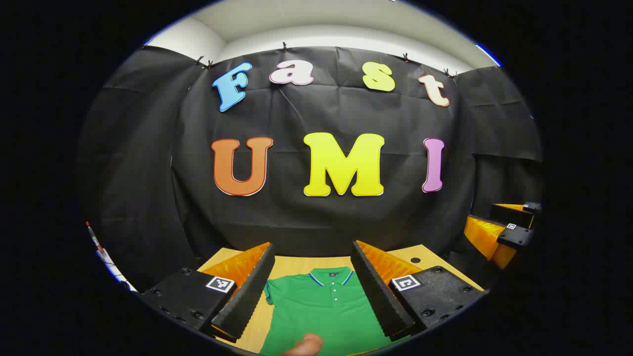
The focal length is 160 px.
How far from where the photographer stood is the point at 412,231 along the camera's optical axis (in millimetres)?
639

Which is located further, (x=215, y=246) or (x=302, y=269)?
(x=215, y=246)

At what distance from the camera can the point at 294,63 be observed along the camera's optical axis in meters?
0.606

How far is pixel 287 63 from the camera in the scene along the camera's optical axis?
1.984ft

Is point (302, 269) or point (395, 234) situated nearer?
point (302, 269)

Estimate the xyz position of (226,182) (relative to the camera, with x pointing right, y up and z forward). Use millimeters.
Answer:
(-406, -9, 644)

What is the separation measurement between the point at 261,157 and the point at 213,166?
10.14 inches

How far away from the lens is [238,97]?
618 millimetres

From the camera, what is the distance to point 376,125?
62.3 cm

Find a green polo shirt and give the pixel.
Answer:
[321, 312]

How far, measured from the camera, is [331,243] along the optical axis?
66.3 cm

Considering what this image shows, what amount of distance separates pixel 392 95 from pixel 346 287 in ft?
3.225

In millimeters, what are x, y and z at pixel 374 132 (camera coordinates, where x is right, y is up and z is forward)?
(258, 240, 623)

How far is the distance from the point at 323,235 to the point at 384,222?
0.288 metres

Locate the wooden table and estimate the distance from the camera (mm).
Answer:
(292, 267), 571 mm

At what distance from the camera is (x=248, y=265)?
95mm

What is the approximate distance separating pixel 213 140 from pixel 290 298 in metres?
0.827

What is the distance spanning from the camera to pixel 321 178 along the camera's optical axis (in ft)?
2.087
